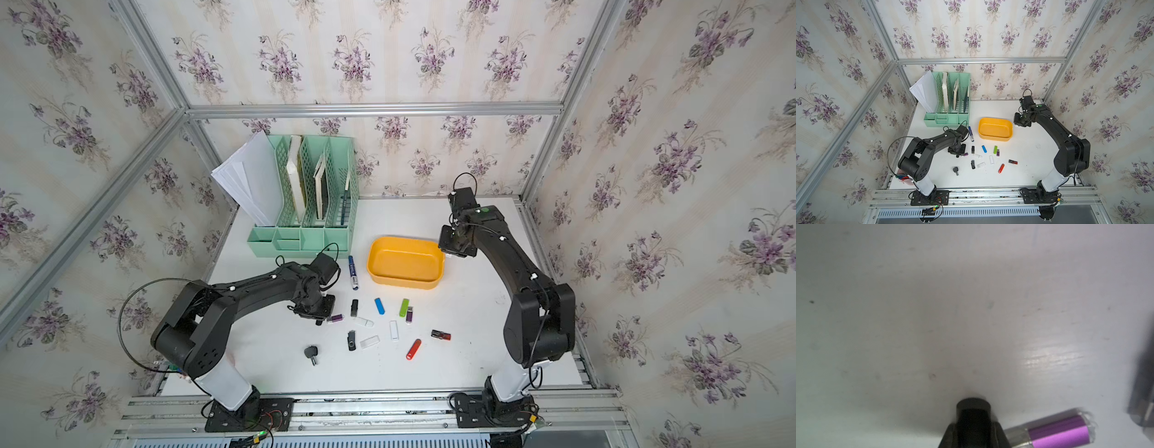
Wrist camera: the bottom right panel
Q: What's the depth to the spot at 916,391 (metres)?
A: 0.079 metres
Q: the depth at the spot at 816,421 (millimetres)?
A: 88 millimetres
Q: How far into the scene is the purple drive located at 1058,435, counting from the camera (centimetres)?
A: 8.1 centimetres
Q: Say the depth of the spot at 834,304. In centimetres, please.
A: 6.5 centimetres
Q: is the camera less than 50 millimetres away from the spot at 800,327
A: no
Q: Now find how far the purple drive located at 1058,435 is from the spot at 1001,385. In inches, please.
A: 1.7 inches
